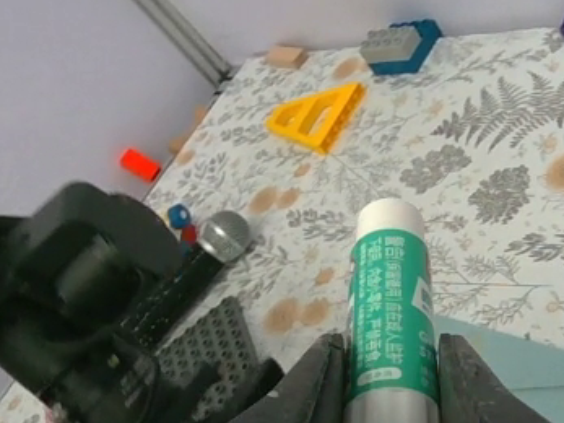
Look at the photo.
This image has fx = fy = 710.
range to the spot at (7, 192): 98 cm.
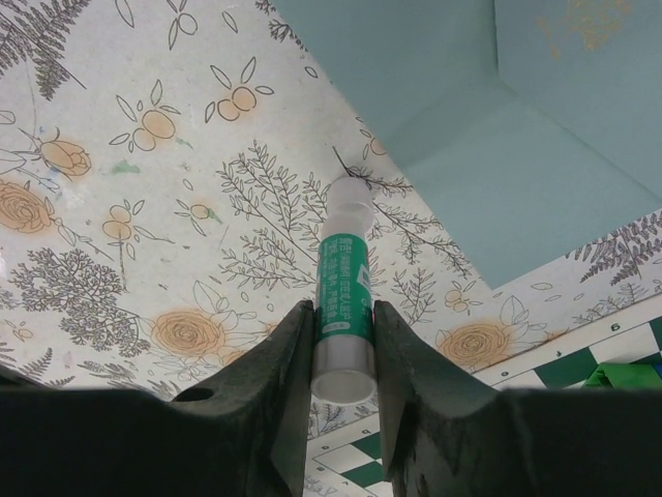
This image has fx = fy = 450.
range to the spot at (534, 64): 17 cm.
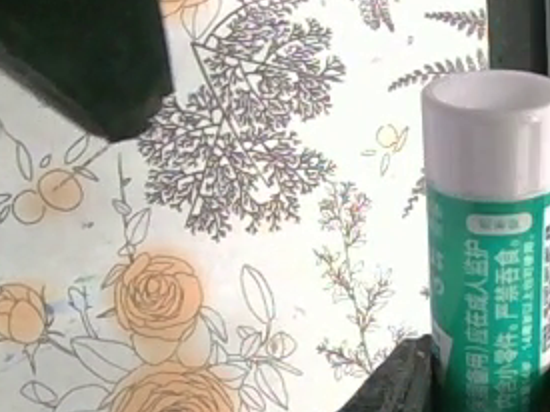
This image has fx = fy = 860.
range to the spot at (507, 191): 11 cm.
